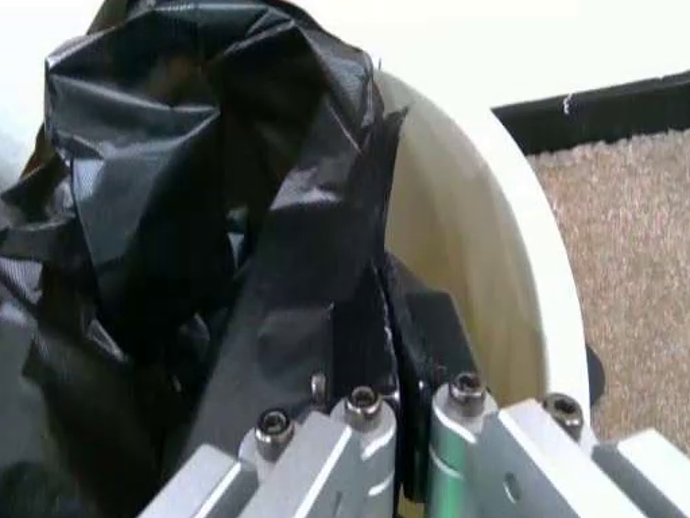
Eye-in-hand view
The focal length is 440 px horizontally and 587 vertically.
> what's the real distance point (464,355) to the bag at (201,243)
Approx. 14cm
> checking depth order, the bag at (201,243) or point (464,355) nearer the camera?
Point (464,355)
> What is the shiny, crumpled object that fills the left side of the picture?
It is a black plastic bag.
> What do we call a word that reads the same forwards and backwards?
A palindrome.
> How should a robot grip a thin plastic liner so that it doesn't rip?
Pinch gathered folds and lift slowly.
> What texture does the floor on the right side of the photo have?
Speckled, like carpet.
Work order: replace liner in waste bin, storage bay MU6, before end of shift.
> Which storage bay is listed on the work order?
MU6
